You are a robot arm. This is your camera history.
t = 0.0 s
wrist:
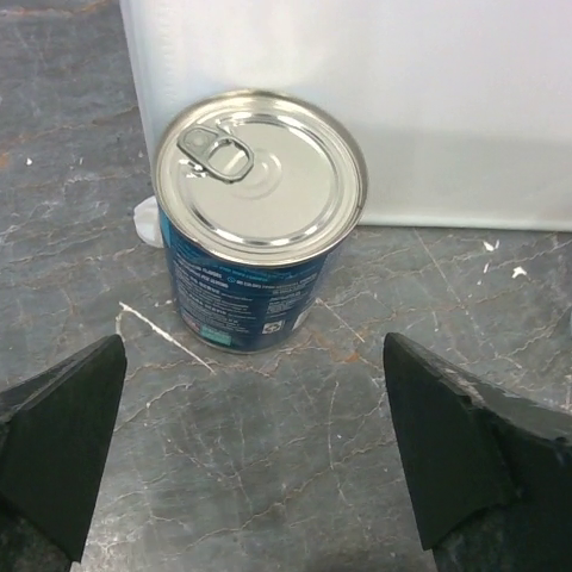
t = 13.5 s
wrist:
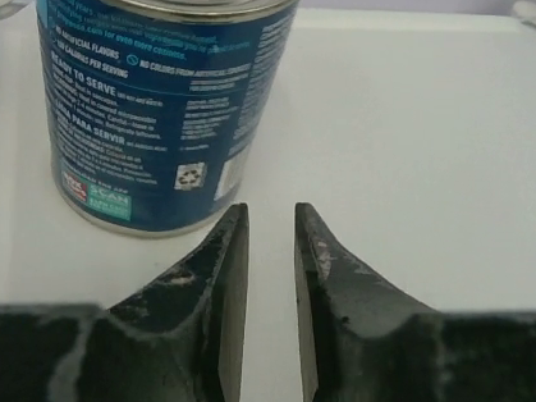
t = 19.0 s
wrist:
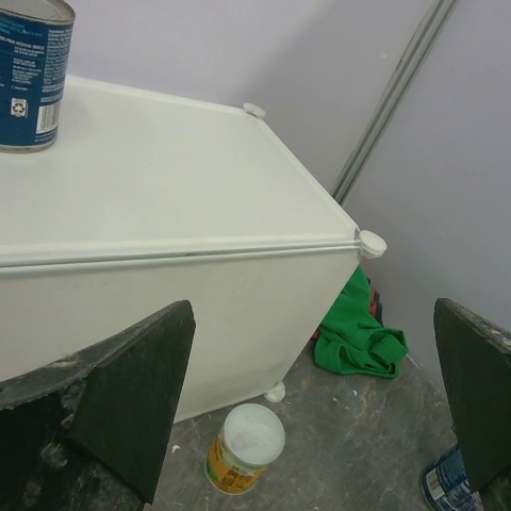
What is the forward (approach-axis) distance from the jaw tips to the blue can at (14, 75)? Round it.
21 centimetres
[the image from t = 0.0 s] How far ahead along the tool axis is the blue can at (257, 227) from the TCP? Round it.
5 centimetres
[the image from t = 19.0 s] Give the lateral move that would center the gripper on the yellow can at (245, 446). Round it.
left: 8 centimetres
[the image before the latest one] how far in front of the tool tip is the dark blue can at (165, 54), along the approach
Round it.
3 centimetres
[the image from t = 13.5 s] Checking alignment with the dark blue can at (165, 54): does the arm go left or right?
left
